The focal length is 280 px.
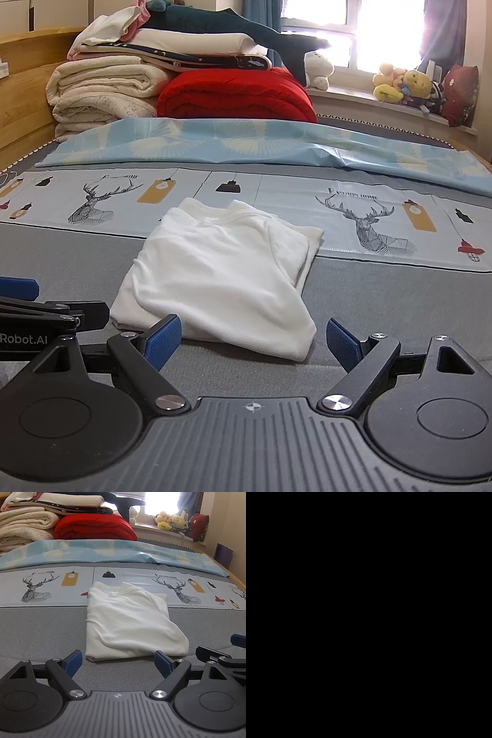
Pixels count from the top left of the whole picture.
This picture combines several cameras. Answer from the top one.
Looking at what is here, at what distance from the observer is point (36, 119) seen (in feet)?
3.039

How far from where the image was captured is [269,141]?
2.771ft

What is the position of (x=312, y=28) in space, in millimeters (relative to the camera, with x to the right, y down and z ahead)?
(494, -1672, 1660)

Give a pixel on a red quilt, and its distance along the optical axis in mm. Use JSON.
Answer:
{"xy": [234, 96], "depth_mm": 860}

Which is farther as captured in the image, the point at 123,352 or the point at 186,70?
the point at 186,70

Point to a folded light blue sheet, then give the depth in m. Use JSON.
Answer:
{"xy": [257, 148], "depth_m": 0.815}

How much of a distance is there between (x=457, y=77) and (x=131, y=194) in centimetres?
166.0

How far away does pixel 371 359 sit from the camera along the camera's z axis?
0.075 m

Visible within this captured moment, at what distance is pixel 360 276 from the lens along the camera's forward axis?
16.35 inches

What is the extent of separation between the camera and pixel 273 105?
2.833ft

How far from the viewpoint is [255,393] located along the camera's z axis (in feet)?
0.873

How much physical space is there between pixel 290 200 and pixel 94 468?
60.7 cm

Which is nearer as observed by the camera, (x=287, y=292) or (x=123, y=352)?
(x=123, y=352)

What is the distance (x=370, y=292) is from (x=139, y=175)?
24.92 inches

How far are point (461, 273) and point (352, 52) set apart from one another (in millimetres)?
2055

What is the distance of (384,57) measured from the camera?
1.635 metres

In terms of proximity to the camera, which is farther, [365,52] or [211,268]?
[365,52]

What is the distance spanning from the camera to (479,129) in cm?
104.7

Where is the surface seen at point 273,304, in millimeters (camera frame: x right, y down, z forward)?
(32, 67, 321)
